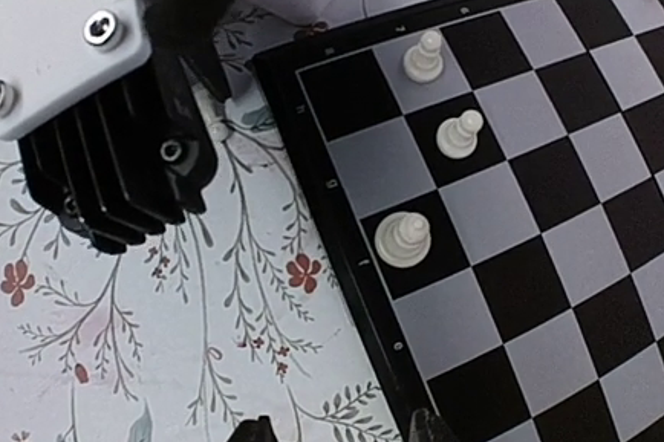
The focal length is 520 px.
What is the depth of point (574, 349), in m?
0.18
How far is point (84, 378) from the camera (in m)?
0.18
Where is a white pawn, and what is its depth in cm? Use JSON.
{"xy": [403, 240], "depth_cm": 17.6}
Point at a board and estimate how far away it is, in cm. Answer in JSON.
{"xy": [600, 325], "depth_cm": 17.9}
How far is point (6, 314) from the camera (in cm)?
18.6
